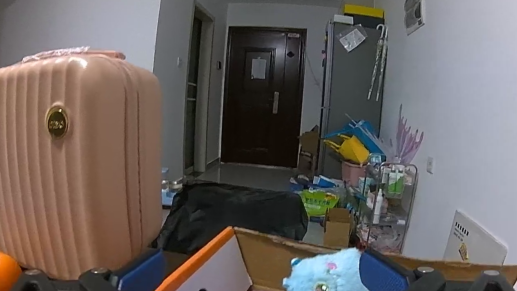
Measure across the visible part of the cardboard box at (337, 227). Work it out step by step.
Actual span ≈ 17.6 cm
Opposite edges: (324, 226), (351, 229)
Span in the image = √((351 - 324)² + (229 - 226)²) = 27 px
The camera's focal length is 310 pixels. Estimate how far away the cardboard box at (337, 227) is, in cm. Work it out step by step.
Depth = focal length · actual span / span in the image = 310 · 17.6 / 27 = 202.1 cm
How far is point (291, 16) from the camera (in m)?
4.084
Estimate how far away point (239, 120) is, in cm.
457.8
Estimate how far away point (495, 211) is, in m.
0.856
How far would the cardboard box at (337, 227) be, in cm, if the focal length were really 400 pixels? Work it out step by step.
Depth = focal length · actual span / span in the image = 400 · 17.6 / 27 = 260.7 cm
